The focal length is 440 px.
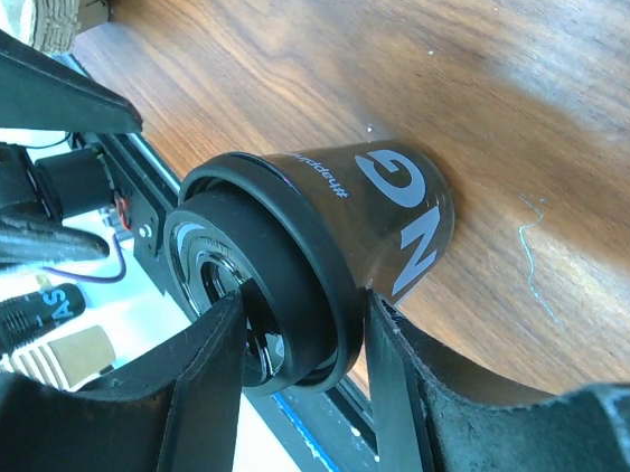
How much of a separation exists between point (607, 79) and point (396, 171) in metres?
0.073

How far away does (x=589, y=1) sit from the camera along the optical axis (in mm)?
140

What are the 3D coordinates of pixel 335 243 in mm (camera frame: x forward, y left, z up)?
(125, -6, -2)

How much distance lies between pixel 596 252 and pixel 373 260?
0.292 feet

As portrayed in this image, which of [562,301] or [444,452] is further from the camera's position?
[562,301]

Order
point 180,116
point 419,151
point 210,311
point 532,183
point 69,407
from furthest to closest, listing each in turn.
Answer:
point 180,116, point 419,151, point 532,183, point 210,311, point 69,407

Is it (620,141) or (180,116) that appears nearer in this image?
(620,141)

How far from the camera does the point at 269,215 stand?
0.130 meters

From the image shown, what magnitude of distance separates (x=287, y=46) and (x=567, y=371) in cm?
20.8

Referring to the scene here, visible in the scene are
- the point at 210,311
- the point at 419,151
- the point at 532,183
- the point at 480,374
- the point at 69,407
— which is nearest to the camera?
the point at 69,407

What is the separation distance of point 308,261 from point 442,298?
0.117m

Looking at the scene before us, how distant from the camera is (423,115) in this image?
194 millimetres

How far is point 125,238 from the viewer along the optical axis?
49.9 centimetres

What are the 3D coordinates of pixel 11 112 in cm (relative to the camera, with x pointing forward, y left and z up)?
(15.2, 10.6, 4.3)

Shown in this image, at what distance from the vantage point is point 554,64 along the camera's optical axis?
0.500 ft

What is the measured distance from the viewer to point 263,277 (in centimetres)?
12.2

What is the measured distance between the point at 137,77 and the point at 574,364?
0.367 metres

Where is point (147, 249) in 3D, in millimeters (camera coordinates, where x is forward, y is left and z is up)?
(461, 177, -15)

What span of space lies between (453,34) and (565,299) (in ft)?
0.376

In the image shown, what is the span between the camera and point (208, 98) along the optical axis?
0.304m

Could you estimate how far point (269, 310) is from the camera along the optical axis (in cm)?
12.9

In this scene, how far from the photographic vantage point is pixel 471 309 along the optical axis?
211 millimetres
